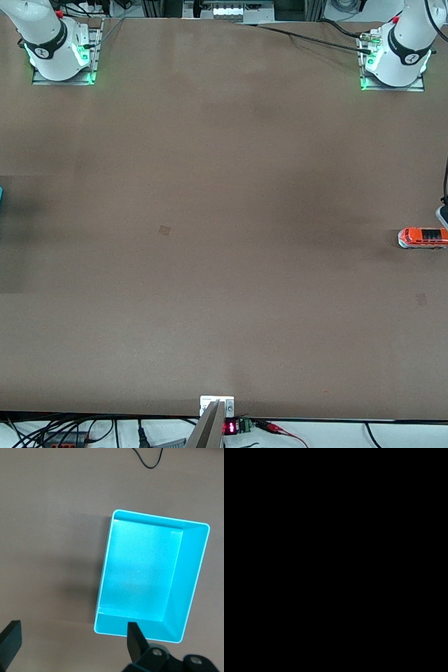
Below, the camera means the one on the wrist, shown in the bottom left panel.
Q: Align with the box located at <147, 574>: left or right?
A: right
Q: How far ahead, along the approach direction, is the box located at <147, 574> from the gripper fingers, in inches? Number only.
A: 15.0
